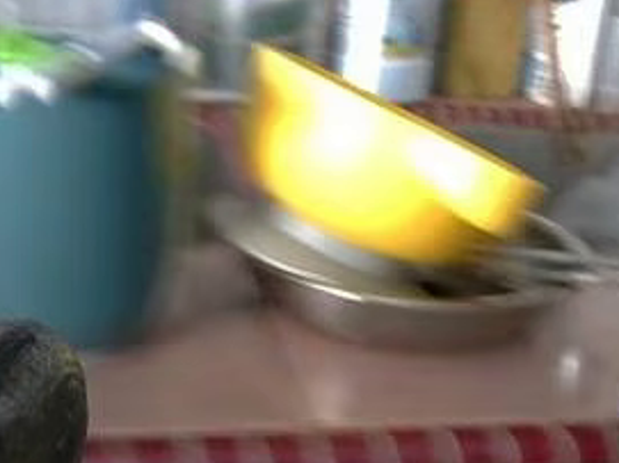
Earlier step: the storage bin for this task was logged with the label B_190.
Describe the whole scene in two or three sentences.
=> A glossy yellow container is tilted inside a shallow metal pan on a pale countertop, with a large teal container standing to the left. Blurry upright items line the background, and a red-and-white patterned strip runs along the front edge. A dark rounded object pokes in at the lower left corner.
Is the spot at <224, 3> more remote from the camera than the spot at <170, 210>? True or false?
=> True.
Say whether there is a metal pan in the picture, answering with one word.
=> Yes
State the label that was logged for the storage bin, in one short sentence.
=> The storage bin was logged as B_190.
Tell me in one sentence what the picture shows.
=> The picture shows a blurry view of a countertop with a yellow container resting in a metal pan beside a big teal container.
